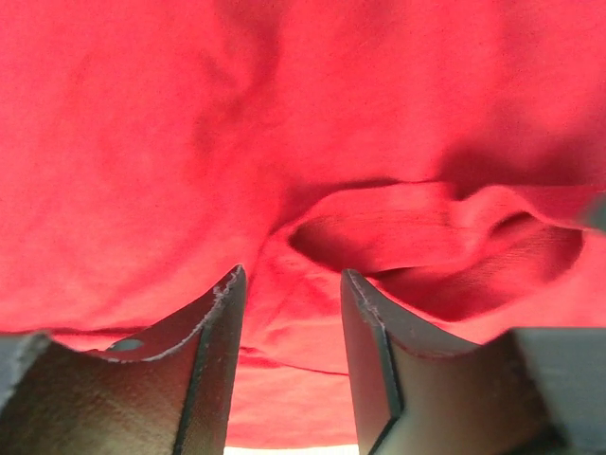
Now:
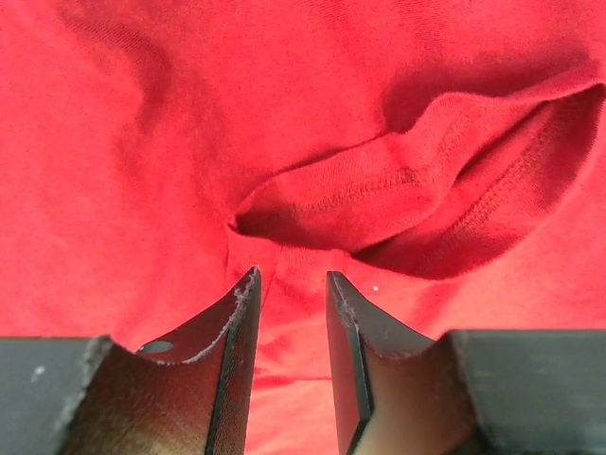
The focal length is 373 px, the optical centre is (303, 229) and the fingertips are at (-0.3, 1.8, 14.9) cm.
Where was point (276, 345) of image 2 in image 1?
[284, 336]
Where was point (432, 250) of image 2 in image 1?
[438, 288]
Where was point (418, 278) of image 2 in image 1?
[421, 310]
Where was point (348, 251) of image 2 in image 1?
[372, 270]
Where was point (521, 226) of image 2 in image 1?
[521, 290]
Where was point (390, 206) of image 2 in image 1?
[420, 241]
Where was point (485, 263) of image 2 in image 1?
[481, 313]
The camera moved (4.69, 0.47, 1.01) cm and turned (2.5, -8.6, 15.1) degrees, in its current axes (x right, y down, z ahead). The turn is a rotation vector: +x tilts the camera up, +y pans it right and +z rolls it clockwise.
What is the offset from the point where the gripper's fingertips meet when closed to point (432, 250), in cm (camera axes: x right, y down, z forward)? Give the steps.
Same point in image 1: (438, 288)
Lens distortion: small
Corrected for the turn = (438, 288) rotated by (-2.5, 8.6, -15.1) degrees = (520, 262)
Parallax in x = 520 - 432 = 88 px
Pixels from centre = 520 - 303 = 217 px
Depth = (focal length * move right - pixels from centre * move ahead) / parallax = (373 * 4.69 - 217 * 1.01) / 88 = (1749.37 - 219.17) / 88 = 1530.2 / 88 = 17.4 cm
Right of the camera = (x - centre x) * depth / focal length = (432 - 303) * 17.4 / 373 = 6.0 cm
Down from the camera = (y - centre y) * depth / focal length = (250 - 229) * 17.4 / 373 = 1.0 cm
From the fingertips = (right, down, depth) - fingertips = (6.0, 1.0, 17.4) - (-0.3, 1.8, 14.9) = (6.3, -0.8, 2.5) cm
Is that point where the fingertips would close? no
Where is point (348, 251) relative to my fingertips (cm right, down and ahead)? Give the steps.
Same point in image 1: (372, 270)
Lens distortion: small
Corrected for the turn = (372, 270) rotated by (-2.5, 8.6, -15.1) degrees = (443, 261)
Parallax in x = 443 - 348 = 95 px
Pixels from centre = 443 - 303 = 140 px
Depth = (focal length * move right - pixels from centre * move ahead) / parallax = (373 * 4.69 - 140 * 1.01) / 95 = (1749.37 - 141.4) / 95 = 1607.97 / 95 = 16.9 cm
Right of the camera = (x - centre x) * depth / focal length = (348 - 303) * 16.9 / 373 = 2.0 cm
Down from the camera = (y - centre y) * depth / focal length = (251 - 229) * 16.9 / 373 = 1.0 cm
From the fingertips = (right, down, depth) - fingertips = (2.0, 1.0, 16.9) - (-0.3, 1.8, 14.9) = (2.3, -0.8, 2.0) cm
Is that point where the fingertips would close? no
